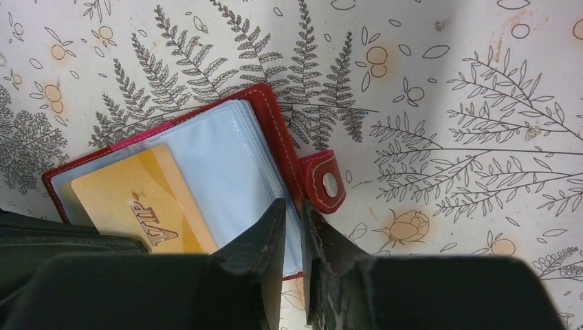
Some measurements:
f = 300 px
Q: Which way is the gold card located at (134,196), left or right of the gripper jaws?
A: Left.
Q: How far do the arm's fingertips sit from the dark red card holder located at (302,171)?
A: 1.8 centimeters.
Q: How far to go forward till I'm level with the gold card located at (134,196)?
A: 1.0 centimeters.
